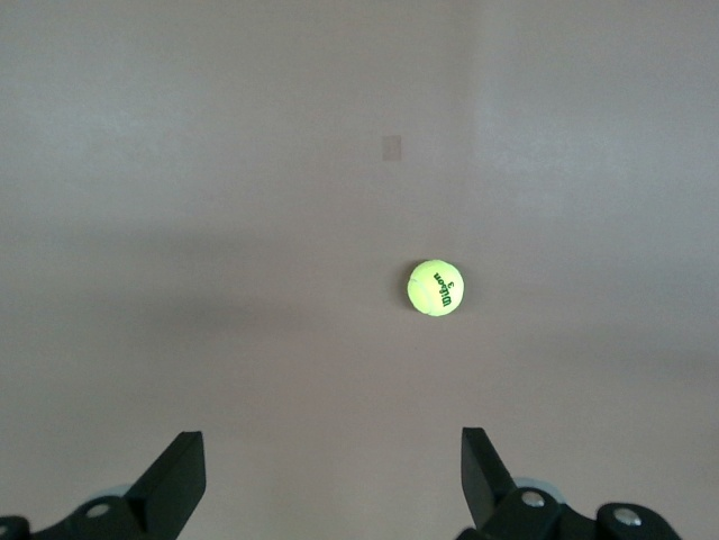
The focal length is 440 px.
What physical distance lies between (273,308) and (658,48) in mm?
568

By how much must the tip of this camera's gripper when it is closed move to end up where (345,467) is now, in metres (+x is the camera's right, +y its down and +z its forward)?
(-0.015, 0.213, 0.458)

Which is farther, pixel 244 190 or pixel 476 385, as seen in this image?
pixel 476 385

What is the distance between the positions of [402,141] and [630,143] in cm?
28.2

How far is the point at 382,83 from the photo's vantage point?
0.522 metres

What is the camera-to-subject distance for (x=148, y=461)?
62.2cm

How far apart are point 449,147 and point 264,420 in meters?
0.441

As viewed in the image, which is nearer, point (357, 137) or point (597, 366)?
point (357, 137)

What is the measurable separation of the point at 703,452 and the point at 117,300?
2.756 feet

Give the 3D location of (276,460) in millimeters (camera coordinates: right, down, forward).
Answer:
(-123, 266, 620)

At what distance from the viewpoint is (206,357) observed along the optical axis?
1.938ft

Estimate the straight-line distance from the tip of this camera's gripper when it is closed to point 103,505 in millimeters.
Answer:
80

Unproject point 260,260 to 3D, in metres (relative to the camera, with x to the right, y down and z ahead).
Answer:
(-0.133, -0.019, 0.565)

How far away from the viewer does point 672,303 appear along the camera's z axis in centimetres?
57.1

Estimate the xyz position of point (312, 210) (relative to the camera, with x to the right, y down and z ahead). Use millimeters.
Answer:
(-63, -81, 552)

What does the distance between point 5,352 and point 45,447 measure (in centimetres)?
14.7

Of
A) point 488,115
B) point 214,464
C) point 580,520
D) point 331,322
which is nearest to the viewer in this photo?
point 580,520

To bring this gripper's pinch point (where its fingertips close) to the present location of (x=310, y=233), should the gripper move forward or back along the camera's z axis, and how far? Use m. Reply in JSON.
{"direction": "forward", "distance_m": 0.393}

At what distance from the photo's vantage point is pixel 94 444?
24.29 inches

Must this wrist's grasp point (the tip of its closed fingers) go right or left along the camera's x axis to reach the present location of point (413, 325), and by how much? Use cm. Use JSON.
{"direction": "right", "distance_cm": 7.8}

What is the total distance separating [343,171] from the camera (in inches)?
21.36

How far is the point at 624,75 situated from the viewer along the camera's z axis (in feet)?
1.701

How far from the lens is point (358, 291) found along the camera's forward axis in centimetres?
57.2

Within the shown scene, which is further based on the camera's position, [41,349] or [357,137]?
[41,349]

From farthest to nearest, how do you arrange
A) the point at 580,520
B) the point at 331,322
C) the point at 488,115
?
the point at 331,322
the point at 488,115
the point at 580,520

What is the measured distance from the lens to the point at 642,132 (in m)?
0.530

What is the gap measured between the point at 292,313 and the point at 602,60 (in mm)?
492
